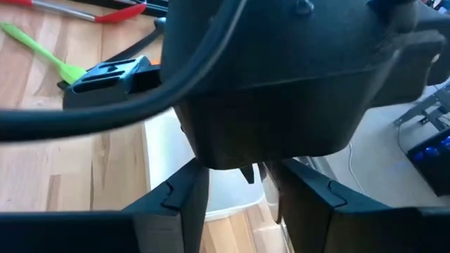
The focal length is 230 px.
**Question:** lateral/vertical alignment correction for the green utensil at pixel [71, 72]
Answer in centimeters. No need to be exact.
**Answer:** left: 25; up: 1

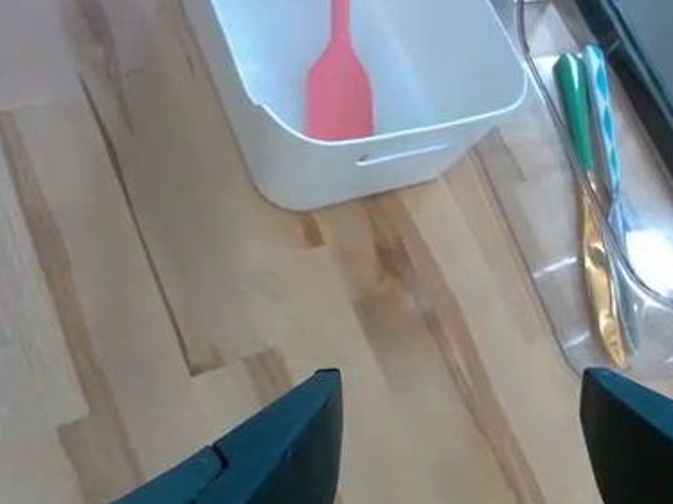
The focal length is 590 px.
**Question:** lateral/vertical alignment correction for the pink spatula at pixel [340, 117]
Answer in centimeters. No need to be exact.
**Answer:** left: 6; up: 4

